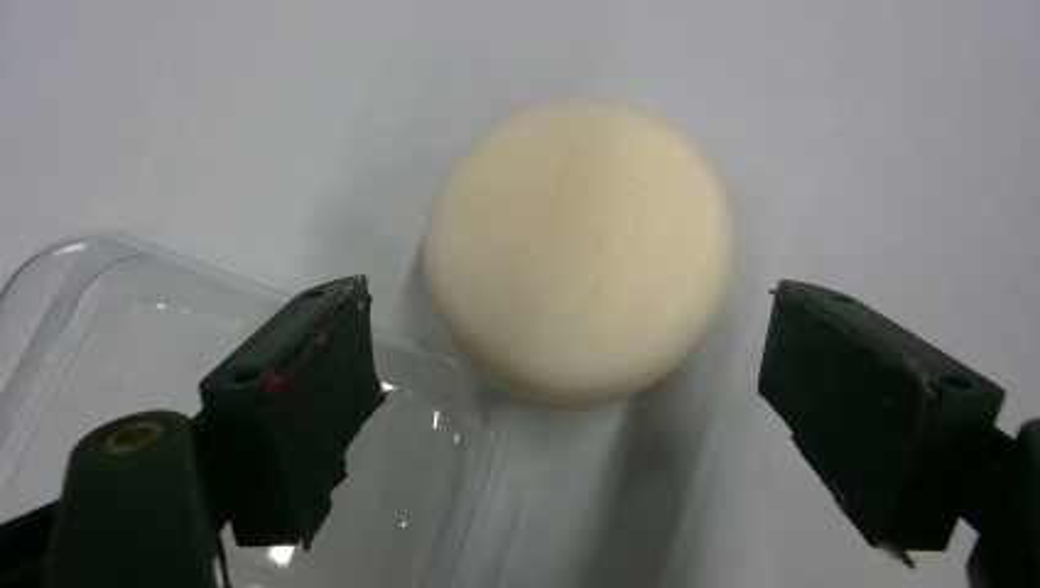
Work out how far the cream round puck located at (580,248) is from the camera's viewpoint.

10.5 centimetres

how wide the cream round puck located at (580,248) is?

6.1 centimetres

